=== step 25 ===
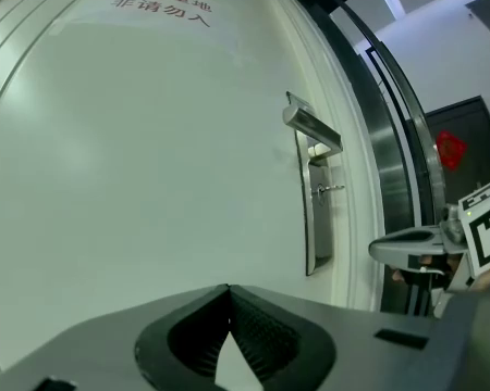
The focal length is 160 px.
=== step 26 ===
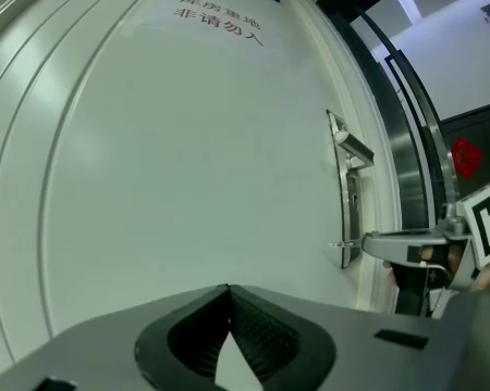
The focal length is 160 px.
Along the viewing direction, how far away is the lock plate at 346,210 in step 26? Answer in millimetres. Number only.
297
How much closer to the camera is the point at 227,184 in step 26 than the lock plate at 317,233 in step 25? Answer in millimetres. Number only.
66
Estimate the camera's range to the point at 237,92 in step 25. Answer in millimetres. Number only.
226
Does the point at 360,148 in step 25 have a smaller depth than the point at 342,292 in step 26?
nope
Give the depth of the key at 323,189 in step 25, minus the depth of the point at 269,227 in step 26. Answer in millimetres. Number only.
72
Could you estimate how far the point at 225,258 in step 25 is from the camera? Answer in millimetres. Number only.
171
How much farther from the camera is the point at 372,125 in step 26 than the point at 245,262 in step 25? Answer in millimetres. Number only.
191
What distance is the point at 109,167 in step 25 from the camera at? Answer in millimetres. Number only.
124
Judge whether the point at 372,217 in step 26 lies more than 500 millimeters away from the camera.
nope
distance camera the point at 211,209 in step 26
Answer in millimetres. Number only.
176
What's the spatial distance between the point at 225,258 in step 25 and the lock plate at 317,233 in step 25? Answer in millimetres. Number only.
164
